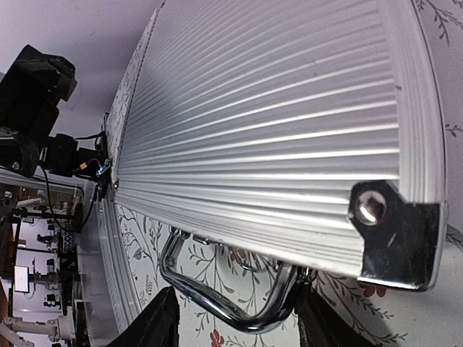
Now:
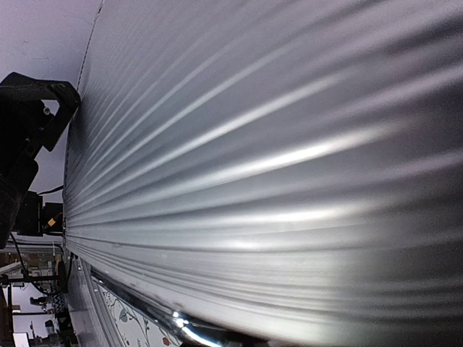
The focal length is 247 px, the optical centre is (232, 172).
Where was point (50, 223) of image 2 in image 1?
[81, 167]
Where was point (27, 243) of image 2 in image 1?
[52, 182]
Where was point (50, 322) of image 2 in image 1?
[52, 260]
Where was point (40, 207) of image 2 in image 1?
[72, 151]
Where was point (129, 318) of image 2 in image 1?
[144, 256]
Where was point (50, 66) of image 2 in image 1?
[101, 23]
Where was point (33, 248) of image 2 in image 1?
[57, 187]
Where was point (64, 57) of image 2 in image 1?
[116, 17]
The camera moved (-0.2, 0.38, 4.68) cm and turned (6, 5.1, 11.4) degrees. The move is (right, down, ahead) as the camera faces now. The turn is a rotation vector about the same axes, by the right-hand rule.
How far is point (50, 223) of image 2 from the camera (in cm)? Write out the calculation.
Match in image 1: (81, 167)
Lens distortion: too large to triangulate
Depth by eye: about 38.3 cm
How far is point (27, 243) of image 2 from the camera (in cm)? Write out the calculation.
Match in image 1: (52, 182)
Lens distortion: too large to triangulate
Depth by eye: about 56.5 cm
